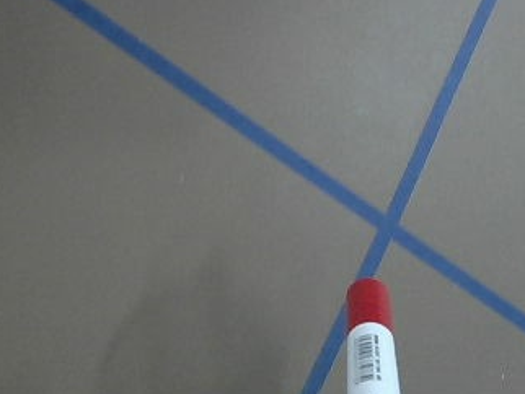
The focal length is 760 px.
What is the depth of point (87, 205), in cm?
36.9
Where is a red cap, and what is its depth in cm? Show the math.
Position in the image: (367, 295)
Opposite edges: (348, 305), (390, 305)
Span in pixels = 390 - 348 = 42 px
Actual span ≈ 1.4 cm
Depth = focal length · actual span / span in pixels = 760 · 1.4 / 42 = 25.3 cm
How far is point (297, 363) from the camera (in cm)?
40.6
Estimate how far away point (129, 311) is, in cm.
37.1
